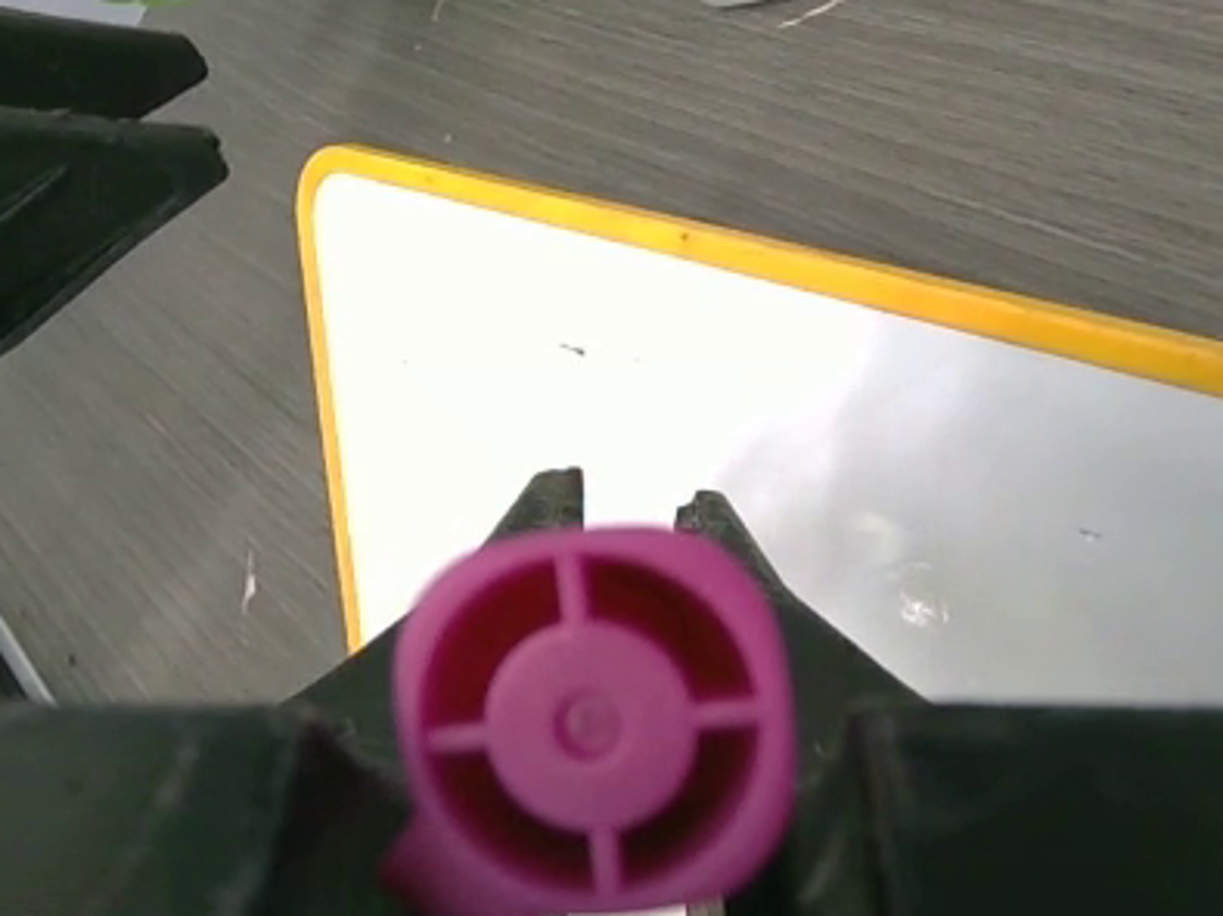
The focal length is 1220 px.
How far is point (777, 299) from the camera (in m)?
0.187
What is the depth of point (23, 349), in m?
0.620
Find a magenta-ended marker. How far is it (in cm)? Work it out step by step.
Position in the image: (594, 678)
Edge pixels: (589, 532), (589, 911)
Span in the image = 911 - 532 = 379 px
Actual span ≈ 1.6 cm
Depth = focal length · actual span / span in the image = 1220 · 1.6 / 379 = 5.2 cm
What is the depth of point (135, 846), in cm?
3.5
